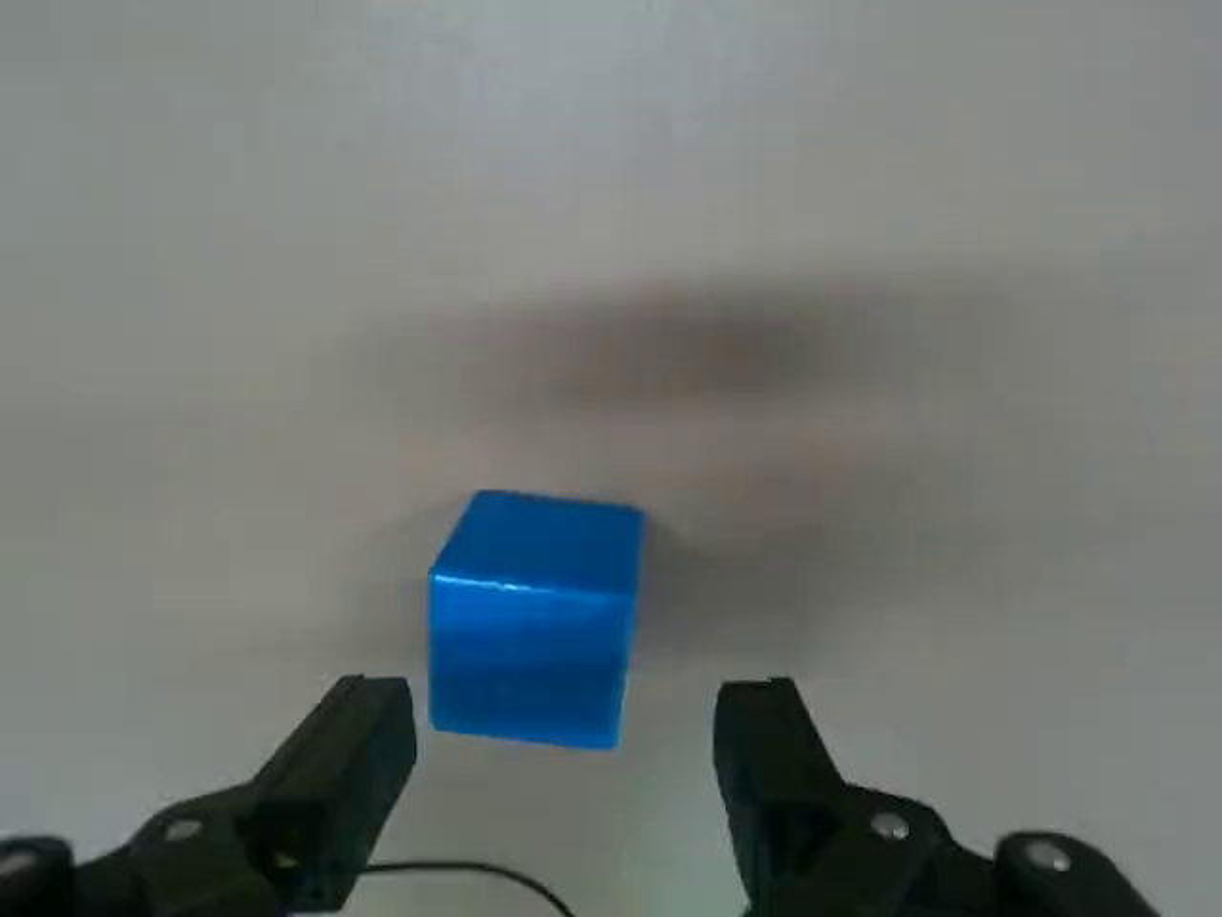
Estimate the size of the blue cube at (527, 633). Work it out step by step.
True size ≈ 6.4 cm
Edge pixels: (515, 737), (544, 496)
Size in the image = √((544 - 515)² + (737 - 496)²) = 243 px
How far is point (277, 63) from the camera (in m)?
0.18
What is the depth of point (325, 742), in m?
0.11
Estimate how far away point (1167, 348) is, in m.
0.19
